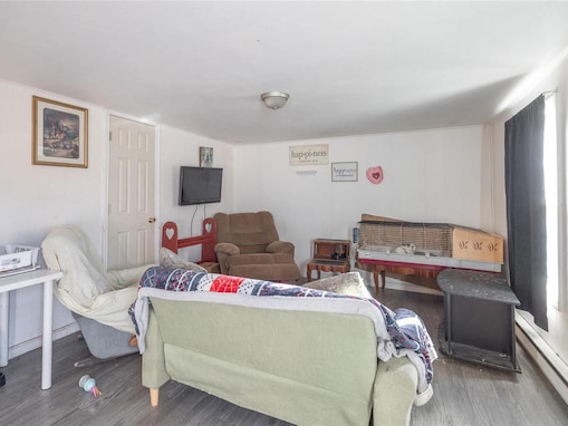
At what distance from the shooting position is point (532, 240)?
2.44 meters

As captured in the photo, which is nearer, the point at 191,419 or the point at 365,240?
the point at 191,419

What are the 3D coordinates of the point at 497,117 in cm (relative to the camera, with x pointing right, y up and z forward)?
(235, 106, 362)

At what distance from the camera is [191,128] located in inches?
159

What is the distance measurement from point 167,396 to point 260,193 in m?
3.65

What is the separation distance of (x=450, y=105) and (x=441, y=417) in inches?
105

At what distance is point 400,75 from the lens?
92.1 inches

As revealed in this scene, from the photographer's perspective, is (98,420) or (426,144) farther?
(426,144)

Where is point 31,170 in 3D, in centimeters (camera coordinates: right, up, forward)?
(-212, 36, 243)

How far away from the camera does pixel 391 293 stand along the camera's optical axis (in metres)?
4.24

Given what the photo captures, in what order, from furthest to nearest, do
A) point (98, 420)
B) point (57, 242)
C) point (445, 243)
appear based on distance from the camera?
point (445, 243) → point (57, 242) → point (98, 420)

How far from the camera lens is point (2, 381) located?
1970mm

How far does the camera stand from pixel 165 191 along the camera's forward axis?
392 cm

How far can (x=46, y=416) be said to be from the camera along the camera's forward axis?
172cm

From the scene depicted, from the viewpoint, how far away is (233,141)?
4.91 metres

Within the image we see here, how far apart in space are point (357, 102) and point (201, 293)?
2.31 m

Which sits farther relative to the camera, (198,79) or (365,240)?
(365,240)

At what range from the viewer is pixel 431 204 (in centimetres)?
430

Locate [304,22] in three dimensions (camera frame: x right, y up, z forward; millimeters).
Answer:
(97, 973, 1585)

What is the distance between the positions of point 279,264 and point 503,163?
2.69 meters

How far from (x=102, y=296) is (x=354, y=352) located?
1707 millimetres

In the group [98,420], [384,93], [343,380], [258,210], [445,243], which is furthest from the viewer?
[258,210]

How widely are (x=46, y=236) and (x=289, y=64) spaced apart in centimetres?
225
